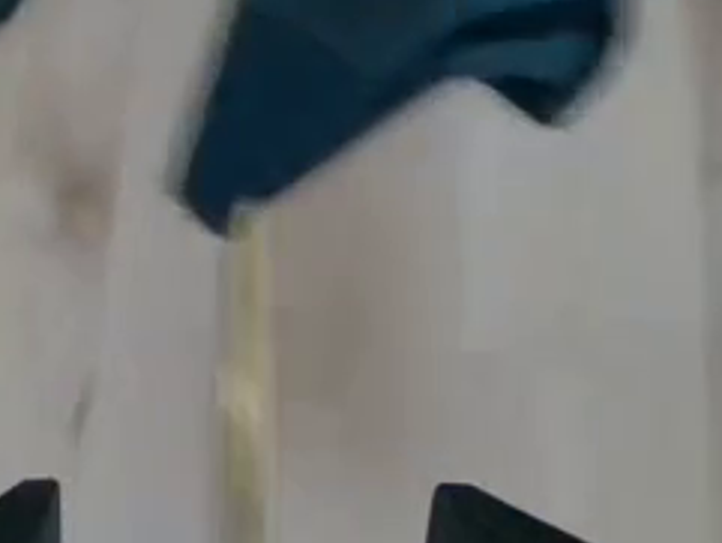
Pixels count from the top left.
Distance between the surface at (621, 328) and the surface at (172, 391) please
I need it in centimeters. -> 17.8 cm
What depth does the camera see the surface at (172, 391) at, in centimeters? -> 36.4 cm
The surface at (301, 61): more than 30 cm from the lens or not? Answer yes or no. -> No
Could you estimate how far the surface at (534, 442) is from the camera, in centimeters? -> 38.3 cm
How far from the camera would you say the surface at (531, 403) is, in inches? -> 15.3 in
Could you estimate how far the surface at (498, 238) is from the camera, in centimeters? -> 41.1 cm
